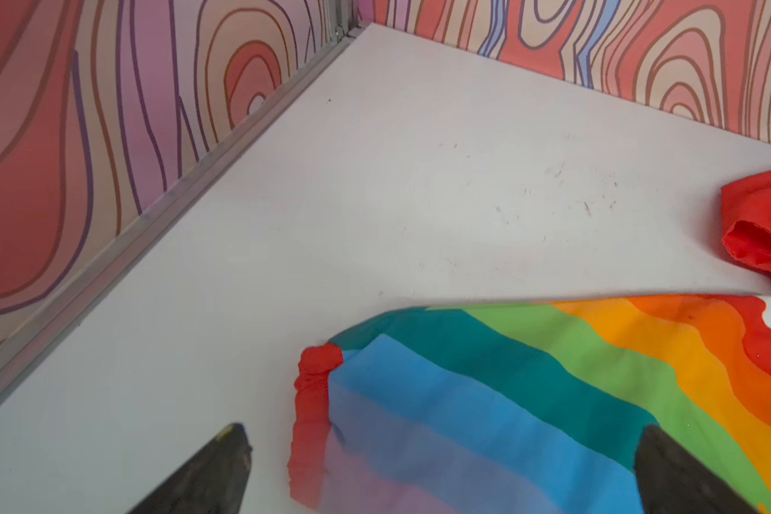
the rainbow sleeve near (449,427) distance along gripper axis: 88mm
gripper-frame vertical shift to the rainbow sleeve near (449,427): down 108mm
